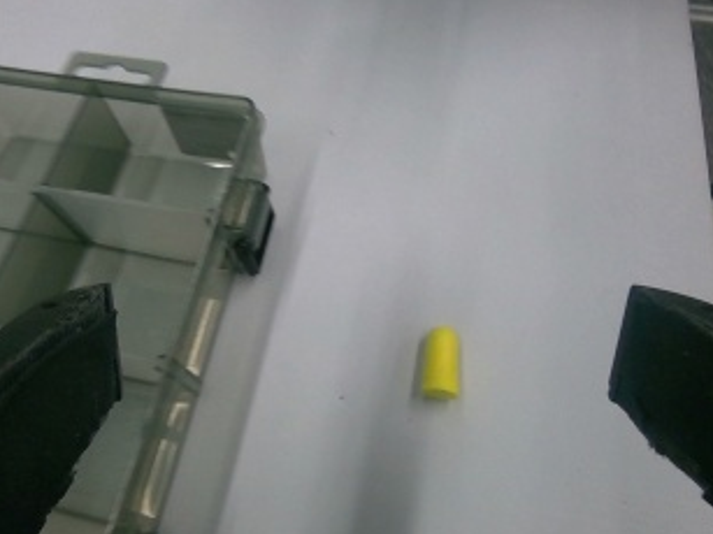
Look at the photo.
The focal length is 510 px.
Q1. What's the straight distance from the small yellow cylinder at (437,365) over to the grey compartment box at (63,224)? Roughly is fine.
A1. About 6 inches.

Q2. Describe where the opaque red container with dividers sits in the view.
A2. The container with dividers is on the left, but it is clear with a greyish tint, not opaque red.

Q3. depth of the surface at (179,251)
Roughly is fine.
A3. About 7 inches.

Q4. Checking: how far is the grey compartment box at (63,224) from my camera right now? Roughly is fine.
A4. About 7 inches.

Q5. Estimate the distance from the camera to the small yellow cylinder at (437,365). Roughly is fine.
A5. About 7 inches.

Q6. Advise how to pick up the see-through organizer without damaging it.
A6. Grip its rim gently, keeping it level.

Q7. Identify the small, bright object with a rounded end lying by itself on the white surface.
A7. It looks like a yellow foam earplug.

